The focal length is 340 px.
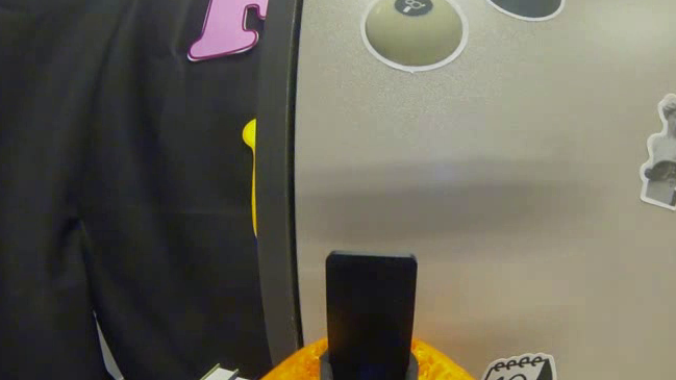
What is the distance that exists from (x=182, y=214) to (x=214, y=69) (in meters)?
0.373

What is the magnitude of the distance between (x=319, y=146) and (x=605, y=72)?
0.133m

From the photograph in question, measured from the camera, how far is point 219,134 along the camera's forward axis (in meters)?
0.666

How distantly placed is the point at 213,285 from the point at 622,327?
28.77 inches

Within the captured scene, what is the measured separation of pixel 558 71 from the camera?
109 millimetres

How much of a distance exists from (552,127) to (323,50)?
10.1 centimetres

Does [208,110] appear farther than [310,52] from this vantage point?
Yes

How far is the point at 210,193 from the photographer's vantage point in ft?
2.212

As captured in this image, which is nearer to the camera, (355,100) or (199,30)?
(355,100)

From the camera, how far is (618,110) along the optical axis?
0.104 m

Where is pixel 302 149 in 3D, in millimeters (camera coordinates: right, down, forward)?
(-14, -18, 132)

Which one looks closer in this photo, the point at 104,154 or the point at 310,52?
the point at 310,52

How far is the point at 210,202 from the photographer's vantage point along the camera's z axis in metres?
0.675

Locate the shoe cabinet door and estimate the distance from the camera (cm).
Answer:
(535, 157), 11.5 cm

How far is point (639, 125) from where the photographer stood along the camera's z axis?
0.101m

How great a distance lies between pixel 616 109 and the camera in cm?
10.4

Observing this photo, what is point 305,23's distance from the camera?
129 millimetres

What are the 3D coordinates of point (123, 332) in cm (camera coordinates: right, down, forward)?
(-66.0, 47.6, 75.5)
